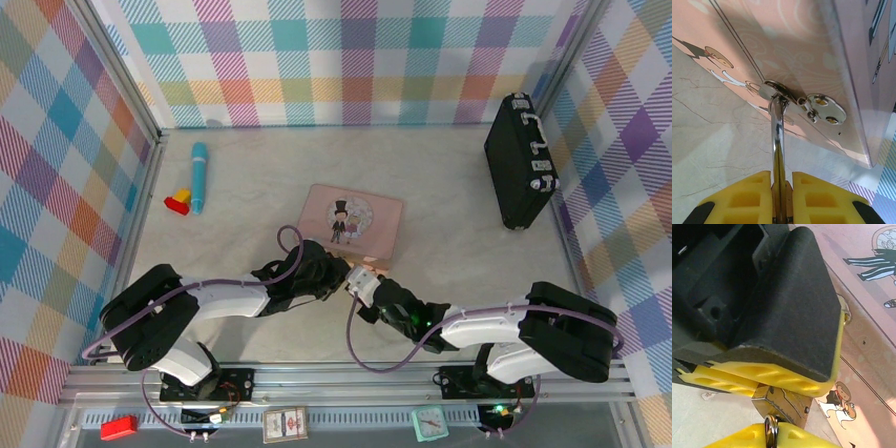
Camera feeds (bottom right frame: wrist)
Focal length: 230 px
Operator here: in the gripper camera, should I jog up or down to aim at the tiny grey metal key near x=770, y=432? Up
Please report the distance between the fingertips and the tiny brass-bodied padlock near x=785, y=405. Measure in mm. A rough figure will do. Approx. 15 mm
